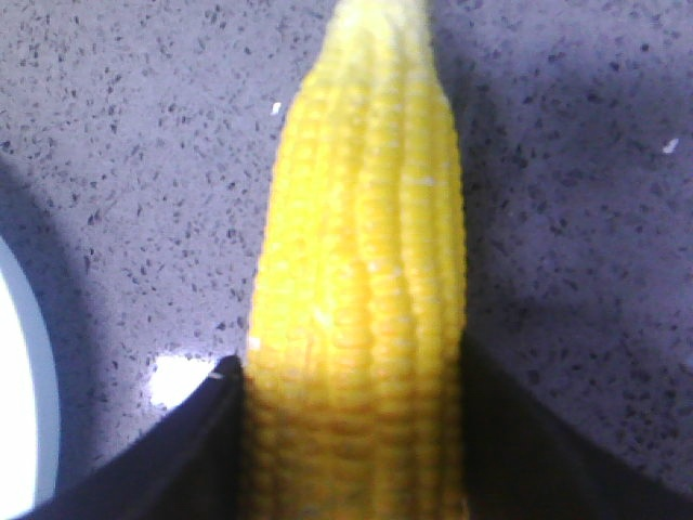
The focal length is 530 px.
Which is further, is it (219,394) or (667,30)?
(667,30)

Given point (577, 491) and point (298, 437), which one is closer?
point (577, 491)

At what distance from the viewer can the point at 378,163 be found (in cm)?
10.4

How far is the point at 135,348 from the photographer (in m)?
0.152

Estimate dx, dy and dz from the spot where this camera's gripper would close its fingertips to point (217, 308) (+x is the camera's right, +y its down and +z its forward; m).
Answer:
(-0.038, -0.015, 0.033)

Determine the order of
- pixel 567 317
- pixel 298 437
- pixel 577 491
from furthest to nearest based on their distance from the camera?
1. pixel 567 317
2. pixel 298 437
3. pixel 577 491

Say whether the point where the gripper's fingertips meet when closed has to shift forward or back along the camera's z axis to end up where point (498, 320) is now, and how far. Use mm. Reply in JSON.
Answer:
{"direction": "forward", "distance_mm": 20}

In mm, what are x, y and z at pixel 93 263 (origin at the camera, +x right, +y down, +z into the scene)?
(-73, 5, 157)

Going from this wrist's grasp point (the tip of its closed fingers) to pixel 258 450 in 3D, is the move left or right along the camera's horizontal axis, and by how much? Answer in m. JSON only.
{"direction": "left", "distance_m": 0.018}

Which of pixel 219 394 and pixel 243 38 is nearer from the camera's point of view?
pixel 219 394

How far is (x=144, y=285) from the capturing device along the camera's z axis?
153 millimetres

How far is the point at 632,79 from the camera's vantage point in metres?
0.135

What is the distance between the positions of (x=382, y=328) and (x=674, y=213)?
0.086m

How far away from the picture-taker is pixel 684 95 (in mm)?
133

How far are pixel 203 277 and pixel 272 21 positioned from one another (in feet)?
0.247

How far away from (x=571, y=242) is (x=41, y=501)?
5.96 inches

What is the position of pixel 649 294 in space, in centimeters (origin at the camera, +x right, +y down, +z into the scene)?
(7.5, 1.1, 13.1)

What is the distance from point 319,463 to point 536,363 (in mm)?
69

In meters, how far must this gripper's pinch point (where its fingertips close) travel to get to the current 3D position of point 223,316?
0.050

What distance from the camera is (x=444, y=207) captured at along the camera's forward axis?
4.13 inches

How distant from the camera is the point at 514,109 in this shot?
14.0 cm

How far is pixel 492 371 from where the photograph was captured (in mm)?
99

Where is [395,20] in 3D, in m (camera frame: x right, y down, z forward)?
(0.011, -0.048, 0.114)

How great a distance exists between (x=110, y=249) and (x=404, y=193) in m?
0.096

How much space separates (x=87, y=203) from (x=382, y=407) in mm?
113

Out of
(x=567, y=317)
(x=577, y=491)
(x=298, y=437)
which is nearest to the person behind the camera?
(x=577, y=491)

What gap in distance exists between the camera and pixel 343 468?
89 millimetres
